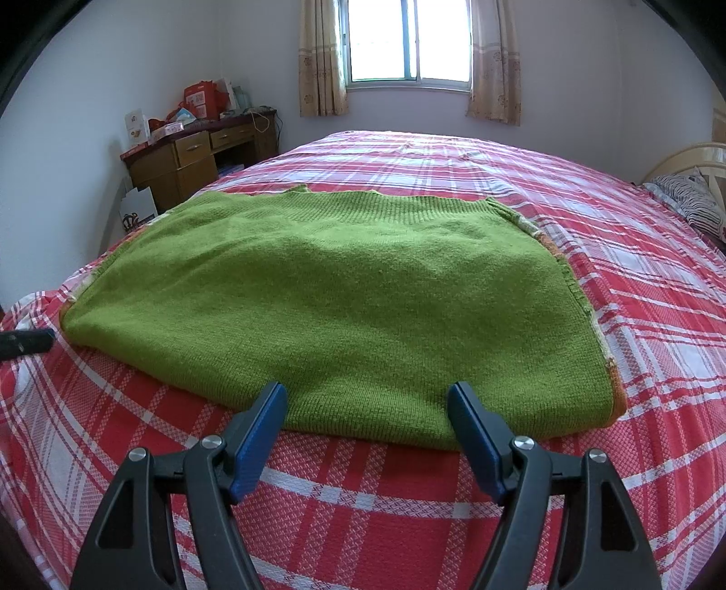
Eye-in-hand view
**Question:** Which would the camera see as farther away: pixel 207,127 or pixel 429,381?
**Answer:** Pixel 207,127.

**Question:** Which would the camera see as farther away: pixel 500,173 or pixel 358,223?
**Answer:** Pixel 500,173.

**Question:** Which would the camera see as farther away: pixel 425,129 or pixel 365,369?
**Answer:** Pixel 425,129.

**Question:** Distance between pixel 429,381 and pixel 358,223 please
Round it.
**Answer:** 17 centimetres.

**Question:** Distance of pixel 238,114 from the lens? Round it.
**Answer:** 150 centimetres.

